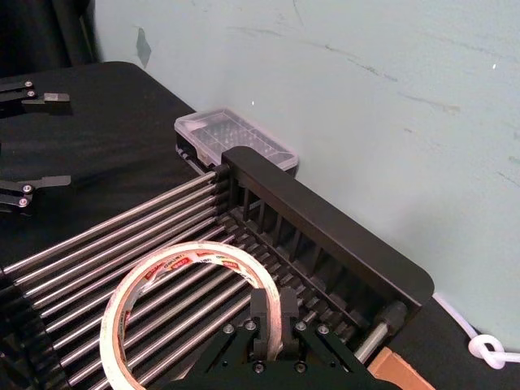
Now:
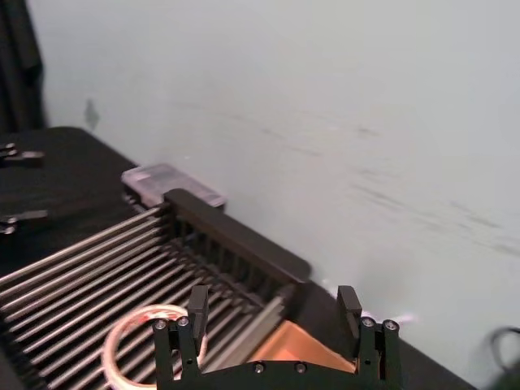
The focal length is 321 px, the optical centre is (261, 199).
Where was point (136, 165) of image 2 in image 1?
[191, 109]
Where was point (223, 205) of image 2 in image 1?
[295, 168]
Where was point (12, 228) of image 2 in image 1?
[26, 200]
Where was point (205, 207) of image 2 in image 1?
[276, 175]
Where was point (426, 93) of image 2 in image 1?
out of view
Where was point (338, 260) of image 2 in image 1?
[456, 260]
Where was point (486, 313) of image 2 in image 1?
out of view
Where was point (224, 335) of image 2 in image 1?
hidden
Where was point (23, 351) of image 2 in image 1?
[53, 347]
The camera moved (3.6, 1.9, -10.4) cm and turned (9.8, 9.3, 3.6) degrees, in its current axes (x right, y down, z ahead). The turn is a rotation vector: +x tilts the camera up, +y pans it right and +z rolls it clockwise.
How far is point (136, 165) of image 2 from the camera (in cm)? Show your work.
Match in image 1: (191, 109)
Lens distortion: small
Corrected for the turn = (191, 109) rotated by (-9.8, -9.3, -3.6) degrees = (133, 169)
Parallax in y = 169 - 165 = 4 px, too small to triangulate
Depth by eye: about 66.1 cm
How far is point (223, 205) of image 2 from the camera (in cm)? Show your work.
Match in image 1: (295, 168)
Lens distortion: small
Corrected for the turn = (295, 168) rotated by (-9.8, -9.3, -3.6) degrees = (242, 223)
Parallax in x = 242 - 223 = 19 px
Pixels from centre = 242 - 261 = -19 px
Depth = (focal length * move right - pixels from centre * move ahead) / parallax = (321 * 3.6 - (-19) * (-10.4)) / 19 = (1155.6 - 197.6) / 19 = 958 / 19 = 50.4 cm
